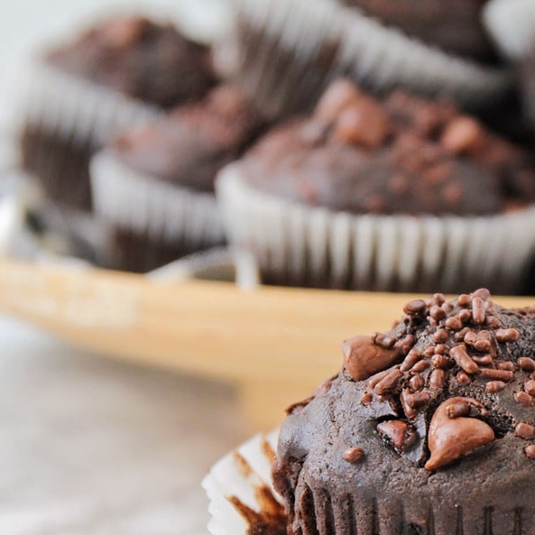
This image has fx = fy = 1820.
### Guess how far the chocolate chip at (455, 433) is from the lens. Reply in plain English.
28.9 cm, roughly.

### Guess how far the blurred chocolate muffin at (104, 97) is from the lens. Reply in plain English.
51.7 cm, roughly.

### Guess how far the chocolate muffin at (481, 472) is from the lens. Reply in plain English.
29.3 cm, roughly.

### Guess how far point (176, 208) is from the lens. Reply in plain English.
49.2 cm, roughly.

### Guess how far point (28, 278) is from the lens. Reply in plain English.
46.2 cm, roughly.

